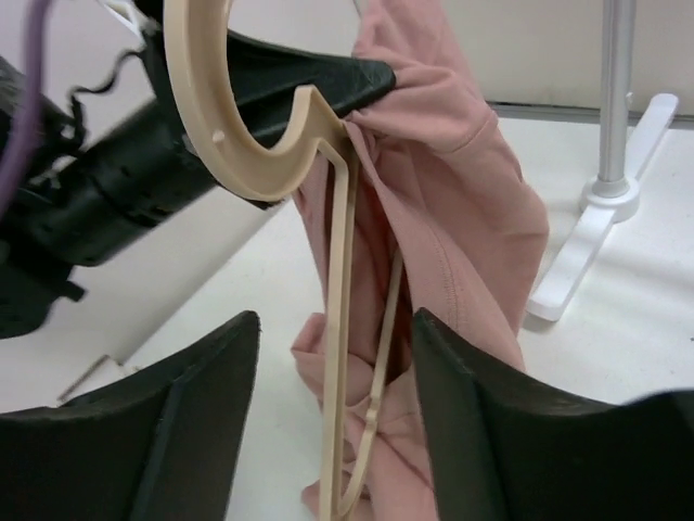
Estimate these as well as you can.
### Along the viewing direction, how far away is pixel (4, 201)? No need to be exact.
Approx. 0.21 metres

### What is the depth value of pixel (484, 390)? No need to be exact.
Approx. 0.08 metres

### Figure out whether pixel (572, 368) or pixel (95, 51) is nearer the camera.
Pixel (572, 368)

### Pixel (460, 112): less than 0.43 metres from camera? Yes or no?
Yes

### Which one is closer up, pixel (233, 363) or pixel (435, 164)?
Pixel (233, 363)

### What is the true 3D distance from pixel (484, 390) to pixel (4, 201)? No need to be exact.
Approx. 0.25 metres

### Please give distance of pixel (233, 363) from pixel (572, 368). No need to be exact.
Approx. 0.38 metres

